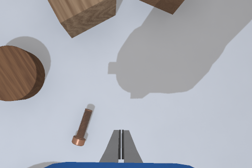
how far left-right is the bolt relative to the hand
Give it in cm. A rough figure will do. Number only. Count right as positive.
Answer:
-4
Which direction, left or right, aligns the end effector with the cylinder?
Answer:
left
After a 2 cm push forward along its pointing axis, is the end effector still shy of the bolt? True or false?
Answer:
True.
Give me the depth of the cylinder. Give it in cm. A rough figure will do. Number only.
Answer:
19
